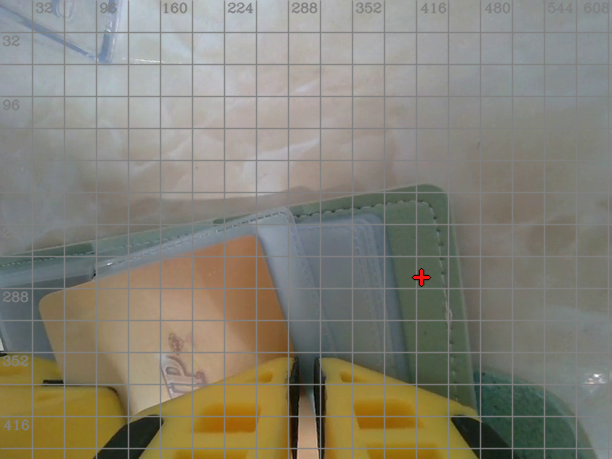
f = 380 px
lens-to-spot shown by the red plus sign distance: 8 cm
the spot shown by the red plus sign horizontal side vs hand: right
